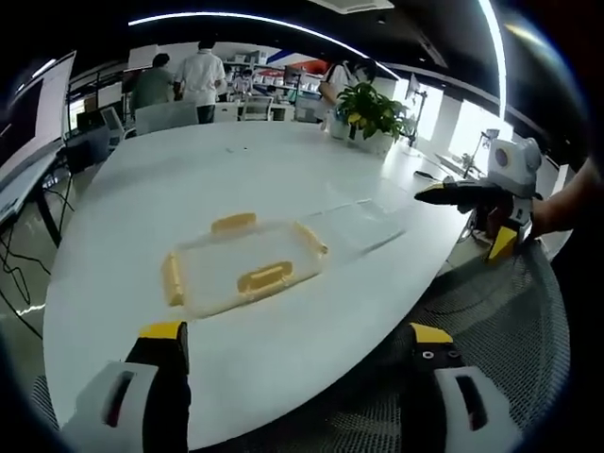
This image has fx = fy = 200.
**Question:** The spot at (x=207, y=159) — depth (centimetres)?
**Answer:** 48.6 centimetres

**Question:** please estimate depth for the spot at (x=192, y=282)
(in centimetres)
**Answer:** 19.7 centimetres

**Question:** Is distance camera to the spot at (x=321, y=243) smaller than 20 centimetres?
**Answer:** no

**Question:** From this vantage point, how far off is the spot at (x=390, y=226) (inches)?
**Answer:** 14.2 inches

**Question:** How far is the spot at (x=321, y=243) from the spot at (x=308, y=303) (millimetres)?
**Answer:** 91 millimetres

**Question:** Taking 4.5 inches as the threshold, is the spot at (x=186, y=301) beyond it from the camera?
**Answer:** yes

